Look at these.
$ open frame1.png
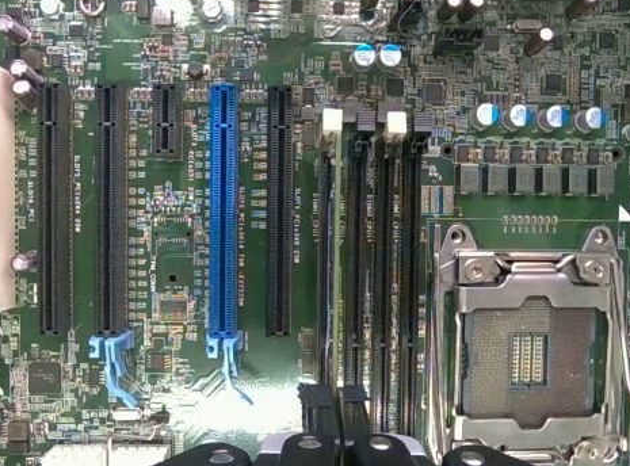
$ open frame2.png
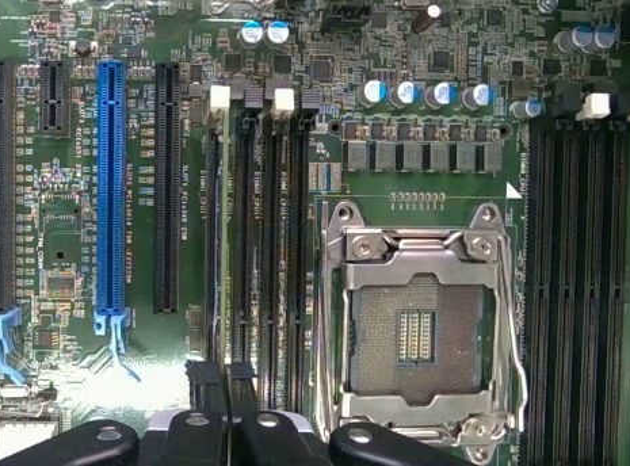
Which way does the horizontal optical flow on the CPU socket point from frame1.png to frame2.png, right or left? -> left
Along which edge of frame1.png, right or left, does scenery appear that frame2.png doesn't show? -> left
